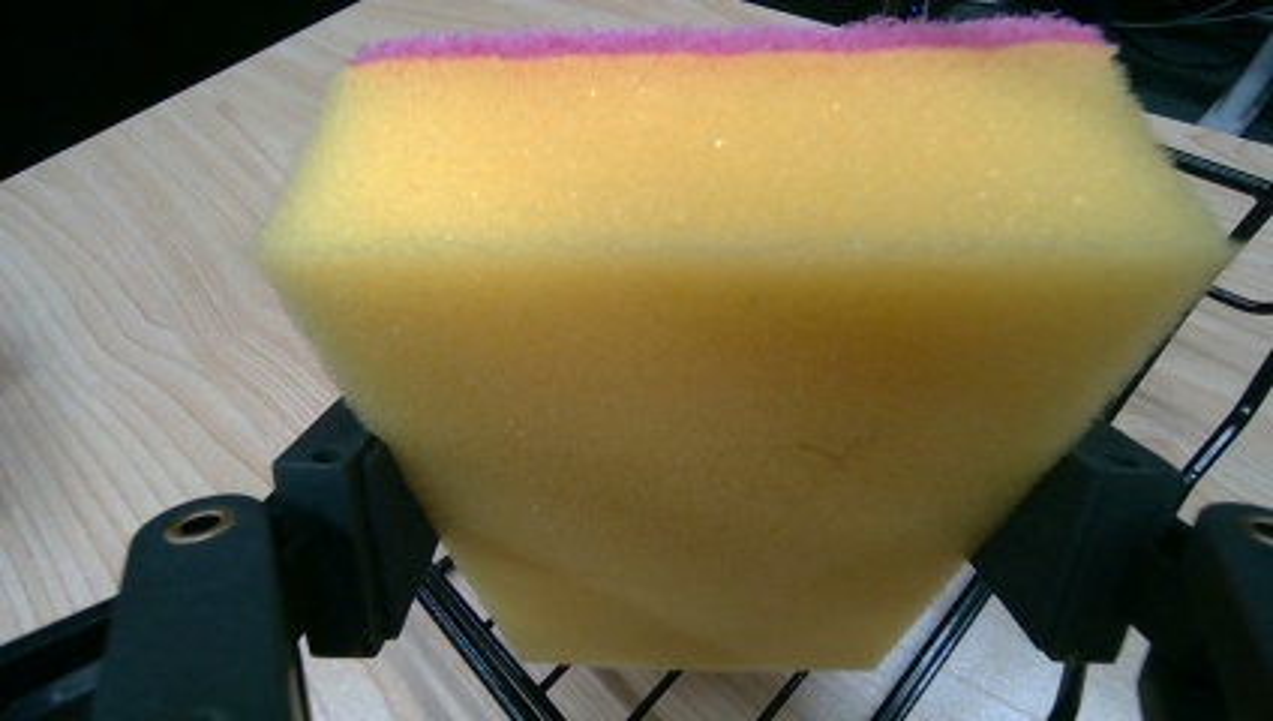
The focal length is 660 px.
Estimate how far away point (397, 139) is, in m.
0.046
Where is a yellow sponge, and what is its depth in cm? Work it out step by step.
Pixel: (752, 374)
Endpoints: (326, 363), (1160, 338)
Apparent size = sqrt((1160 - 326)**2 + (363 - 338)**2) = 834 px
Physical size ~ 5.9 cm
Distance = focal length * physical size / apparent size = 660 * 5.9 / 834 = 4.7 cm
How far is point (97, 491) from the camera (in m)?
0.218
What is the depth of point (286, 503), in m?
0.065
